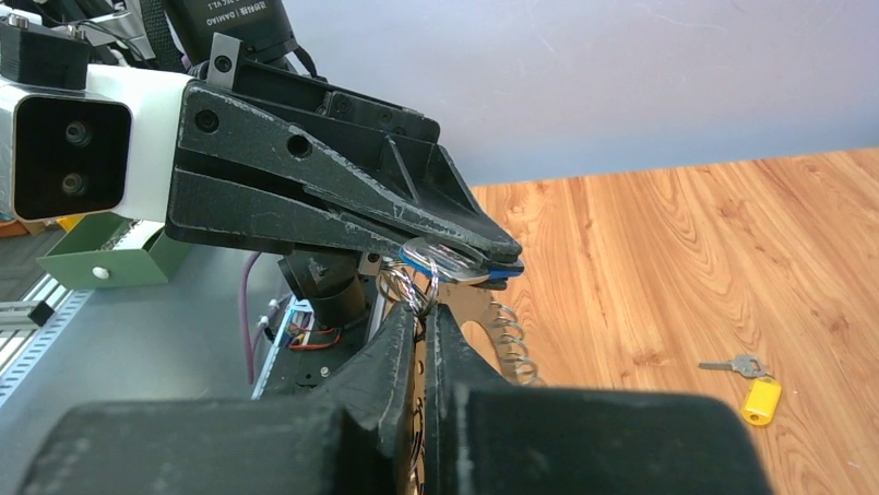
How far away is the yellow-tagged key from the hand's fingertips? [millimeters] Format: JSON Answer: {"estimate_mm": 406}
